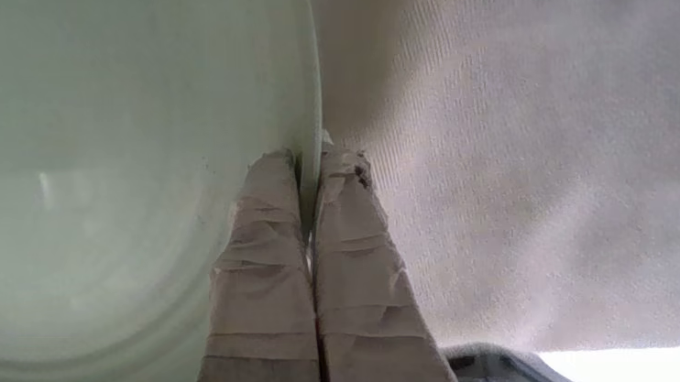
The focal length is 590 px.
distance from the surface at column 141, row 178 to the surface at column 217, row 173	29 mm
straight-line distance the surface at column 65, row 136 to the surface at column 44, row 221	31 mm
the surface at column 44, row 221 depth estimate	190 mm
